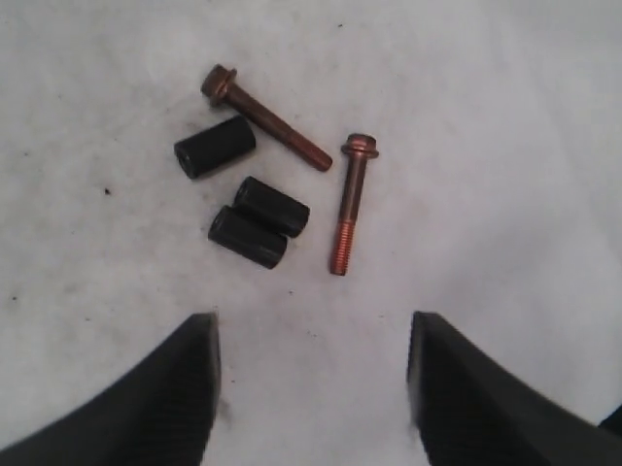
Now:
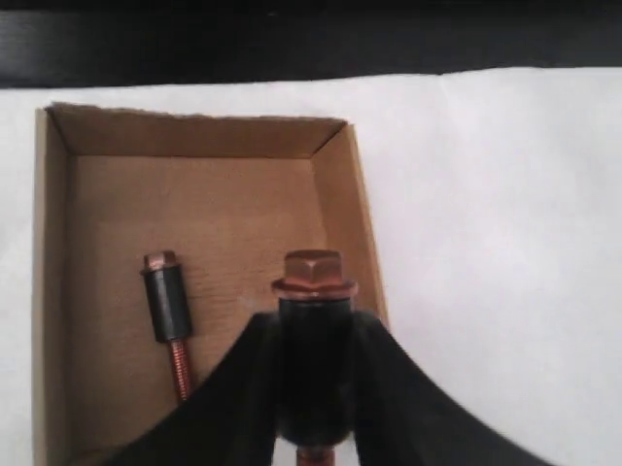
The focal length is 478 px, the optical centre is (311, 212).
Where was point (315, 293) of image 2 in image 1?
moved
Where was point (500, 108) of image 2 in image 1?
out of view
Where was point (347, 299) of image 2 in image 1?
moved
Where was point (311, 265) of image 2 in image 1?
moved
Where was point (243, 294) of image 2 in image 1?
out of view
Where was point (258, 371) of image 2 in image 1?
on the gripper
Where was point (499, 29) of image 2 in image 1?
out of view
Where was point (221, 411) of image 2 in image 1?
on the gripper
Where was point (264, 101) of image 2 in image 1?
out of view
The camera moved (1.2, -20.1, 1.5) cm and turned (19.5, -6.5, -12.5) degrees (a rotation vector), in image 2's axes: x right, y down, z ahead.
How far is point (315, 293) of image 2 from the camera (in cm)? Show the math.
Match in image 1: it moved, so can't triangulate
Depth ≈ 10.2 cm
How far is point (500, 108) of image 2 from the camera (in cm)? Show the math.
Match in image 1: out of view, so can't triangulate
Depth ≈ 41.3 cm
